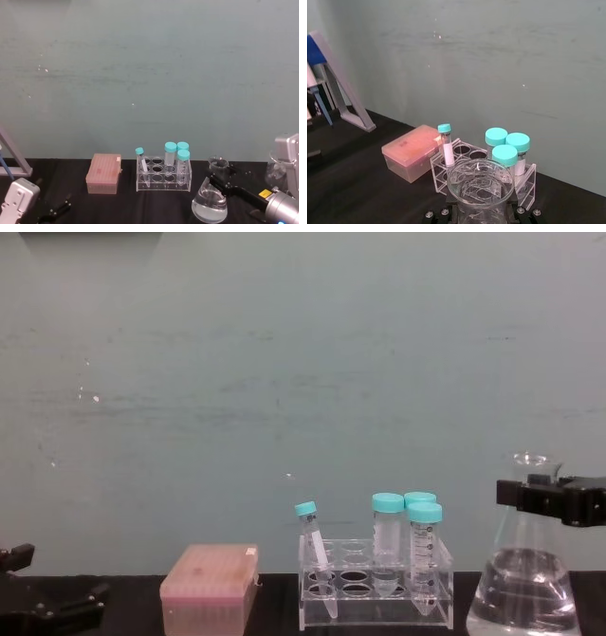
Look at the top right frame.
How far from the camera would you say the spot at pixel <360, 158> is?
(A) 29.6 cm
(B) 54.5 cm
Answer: B
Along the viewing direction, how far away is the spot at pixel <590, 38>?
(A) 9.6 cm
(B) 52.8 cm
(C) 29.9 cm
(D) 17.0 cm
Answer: B
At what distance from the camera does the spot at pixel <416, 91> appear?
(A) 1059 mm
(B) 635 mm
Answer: A
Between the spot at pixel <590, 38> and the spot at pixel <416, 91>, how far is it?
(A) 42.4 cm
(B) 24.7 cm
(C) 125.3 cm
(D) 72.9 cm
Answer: D
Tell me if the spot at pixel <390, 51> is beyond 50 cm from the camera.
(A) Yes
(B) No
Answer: A
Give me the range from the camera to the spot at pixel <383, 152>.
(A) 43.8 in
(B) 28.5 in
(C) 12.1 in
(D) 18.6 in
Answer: D
